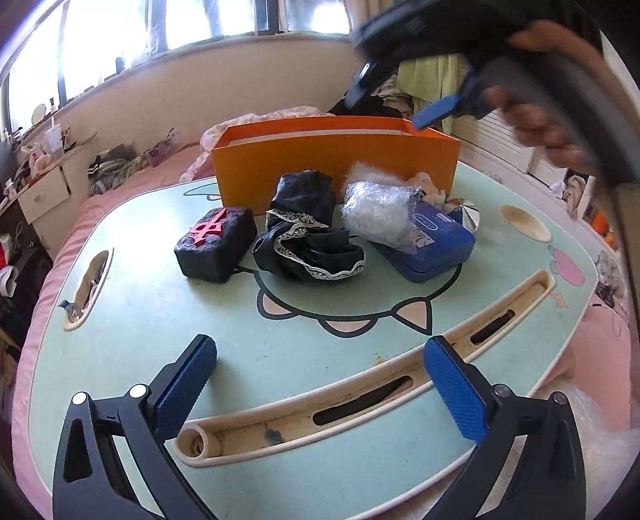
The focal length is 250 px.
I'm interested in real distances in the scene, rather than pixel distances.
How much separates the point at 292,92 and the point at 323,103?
0.181 metres

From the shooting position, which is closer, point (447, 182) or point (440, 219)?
point (440, 219)

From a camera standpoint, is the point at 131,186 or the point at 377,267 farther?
the point at 131,186

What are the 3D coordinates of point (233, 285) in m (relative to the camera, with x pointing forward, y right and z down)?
(0.145, -0.052, 0.010)

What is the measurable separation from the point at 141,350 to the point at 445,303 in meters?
0.177

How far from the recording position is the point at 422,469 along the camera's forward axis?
2.62 inches

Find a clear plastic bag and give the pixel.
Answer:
(380, 211)

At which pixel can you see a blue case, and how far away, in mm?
[435, 244], 139 mm

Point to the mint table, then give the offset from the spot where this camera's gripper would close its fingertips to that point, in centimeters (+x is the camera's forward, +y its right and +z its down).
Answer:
[159, 320], offset (-0.6, -9.5, -0.4)

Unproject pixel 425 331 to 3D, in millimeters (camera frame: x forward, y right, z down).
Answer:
(117, 55, 32)

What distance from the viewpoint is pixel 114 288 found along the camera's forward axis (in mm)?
143

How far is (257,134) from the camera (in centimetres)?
25.2

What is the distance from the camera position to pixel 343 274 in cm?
13.1

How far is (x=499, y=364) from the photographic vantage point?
0.312 ft

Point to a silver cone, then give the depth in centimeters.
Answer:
(468, 216), 17.1 centimeters

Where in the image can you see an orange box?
(336,159)

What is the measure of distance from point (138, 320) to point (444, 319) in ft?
0.601

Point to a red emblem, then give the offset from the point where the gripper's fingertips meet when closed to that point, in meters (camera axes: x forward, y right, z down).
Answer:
(215,227), offset (0.015, -0.065, -0.062)

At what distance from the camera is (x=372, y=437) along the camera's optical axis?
0.080 metres

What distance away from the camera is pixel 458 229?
0.150m

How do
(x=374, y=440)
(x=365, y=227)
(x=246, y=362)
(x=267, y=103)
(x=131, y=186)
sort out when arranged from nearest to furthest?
1. (x=374, y=440)
2. (x=246, y=362)
3. (x=365, y=227)
4. (x=131, y=186)
5. (x=267, y=103)

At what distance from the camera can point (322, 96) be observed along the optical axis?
43.66 inches

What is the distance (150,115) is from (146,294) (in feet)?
4.232
